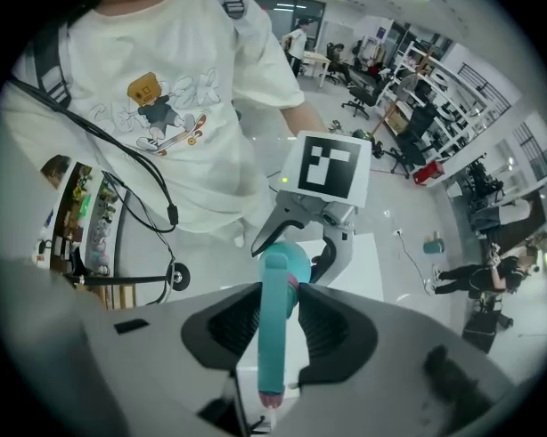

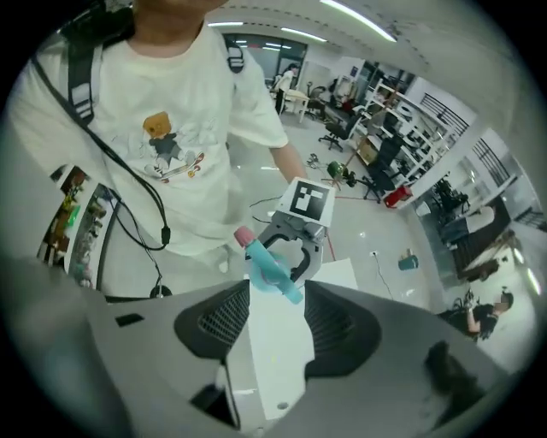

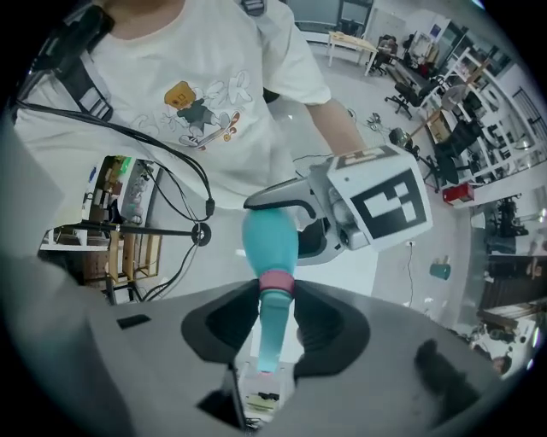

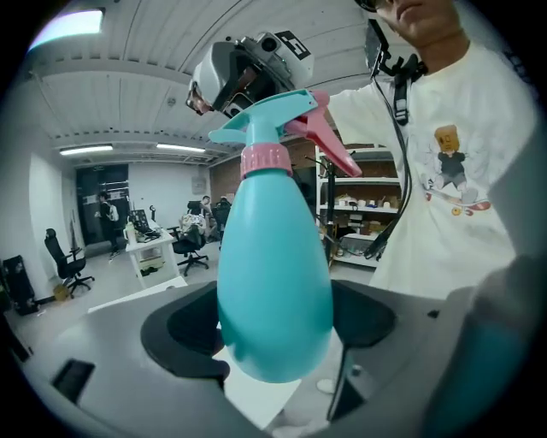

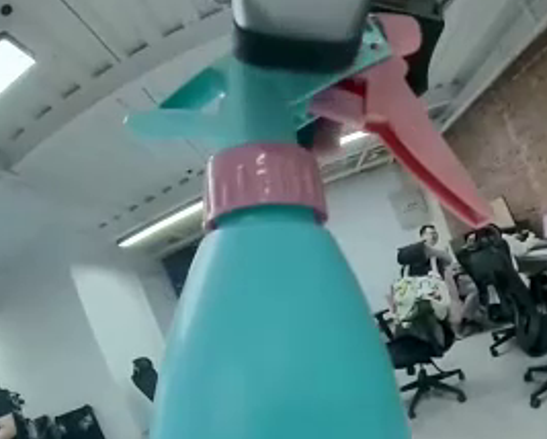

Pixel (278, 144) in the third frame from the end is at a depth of 38.4 cm.
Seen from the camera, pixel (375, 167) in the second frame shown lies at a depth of 205.9 cm.
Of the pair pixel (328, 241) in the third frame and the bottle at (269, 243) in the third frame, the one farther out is pixel (328, 241) in the third frame.
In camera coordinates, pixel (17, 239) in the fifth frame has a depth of 316.9 cm.
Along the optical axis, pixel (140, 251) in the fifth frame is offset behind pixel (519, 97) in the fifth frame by 205.4 cm.
